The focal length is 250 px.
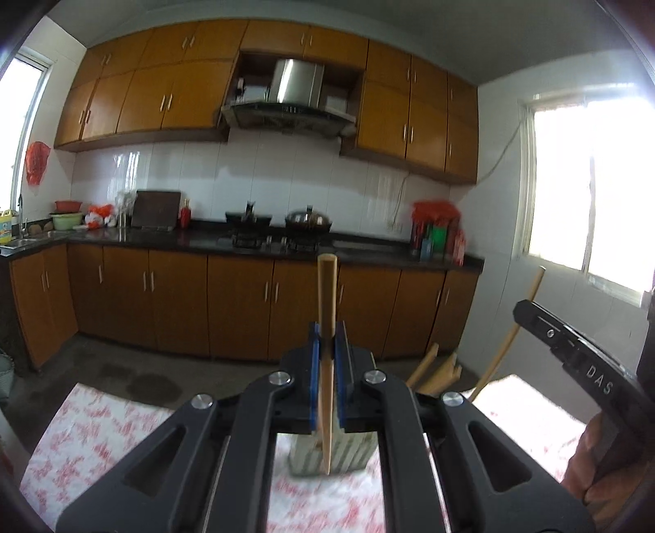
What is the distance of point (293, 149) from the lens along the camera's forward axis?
1.791 metres

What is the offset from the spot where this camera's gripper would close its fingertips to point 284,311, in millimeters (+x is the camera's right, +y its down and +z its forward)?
(-245, 226, 1334)

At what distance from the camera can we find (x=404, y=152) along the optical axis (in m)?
1.603

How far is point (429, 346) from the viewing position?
1.797 metres

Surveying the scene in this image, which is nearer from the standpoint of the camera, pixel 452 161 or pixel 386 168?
pixel 452 161

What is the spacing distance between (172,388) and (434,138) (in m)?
2.443

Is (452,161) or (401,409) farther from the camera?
(452,161)

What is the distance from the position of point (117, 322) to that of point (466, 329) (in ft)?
8.697

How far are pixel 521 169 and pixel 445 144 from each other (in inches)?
25.29

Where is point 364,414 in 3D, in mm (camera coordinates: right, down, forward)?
(12, 45, 67)

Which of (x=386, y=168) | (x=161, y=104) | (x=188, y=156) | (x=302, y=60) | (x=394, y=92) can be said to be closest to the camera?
(x=161, y=104)

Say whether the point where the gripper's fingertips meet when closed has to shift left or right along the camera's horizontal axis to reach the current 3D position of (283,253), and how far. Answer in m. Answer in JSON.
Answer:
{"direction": "left", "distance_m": 0.237}

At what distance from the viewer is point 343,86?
170.4 cm

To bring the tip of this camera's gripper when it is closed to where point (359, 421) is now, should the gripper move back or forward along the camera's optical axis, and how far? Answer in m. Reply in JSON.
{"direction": "back", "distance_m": 0.064}

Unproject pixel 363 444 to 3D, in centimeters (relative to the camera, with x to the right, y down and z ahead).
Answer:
(5.4, 25.2, 29.3)

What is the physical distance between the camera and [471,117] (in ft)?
5.400

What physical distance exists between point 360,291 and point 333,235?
24.84 inches

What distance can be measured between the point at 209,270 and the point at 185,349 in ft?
1.882

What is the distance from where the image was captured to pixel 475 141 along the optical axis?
1.705 metres

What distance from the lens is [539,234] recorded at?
4.346ft

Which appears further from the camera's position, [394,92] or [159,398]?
[394,92]

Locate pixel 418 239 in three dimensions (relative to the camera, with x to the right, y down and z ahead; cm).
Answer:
(78.2, -24.1, 203.0)

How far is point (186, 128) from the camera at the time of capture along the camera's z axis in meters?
1.253

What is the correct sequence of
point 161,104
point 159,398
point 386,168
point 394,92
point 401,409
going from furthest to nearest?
point 386,168, point 394,92, point 161,104, point 159,398, point 401,409

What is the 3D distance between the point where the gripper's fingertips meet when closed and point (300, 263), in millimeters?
1296

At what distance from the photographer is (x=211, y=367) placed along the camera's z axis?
140.9cm

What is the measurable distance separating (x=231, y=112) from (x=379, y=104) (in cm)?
100.7
